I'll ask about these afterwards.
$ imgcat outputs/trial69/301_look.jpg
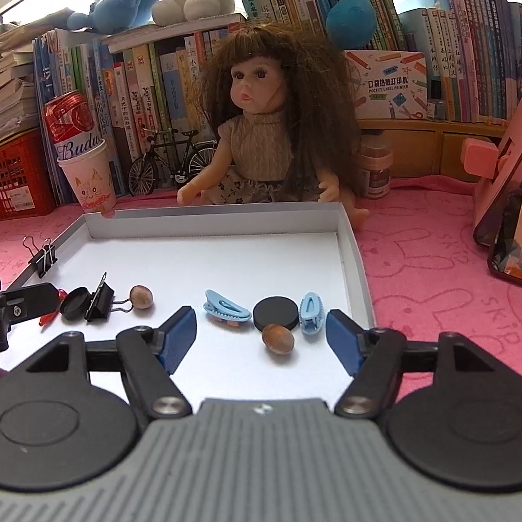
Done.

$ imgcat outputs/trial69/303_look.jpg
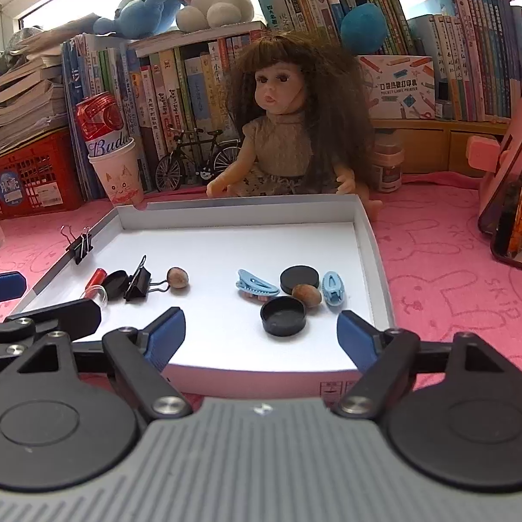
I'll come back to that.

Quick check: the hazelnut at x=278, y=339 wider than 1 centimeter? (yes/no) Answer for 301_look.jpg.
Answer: Yes.
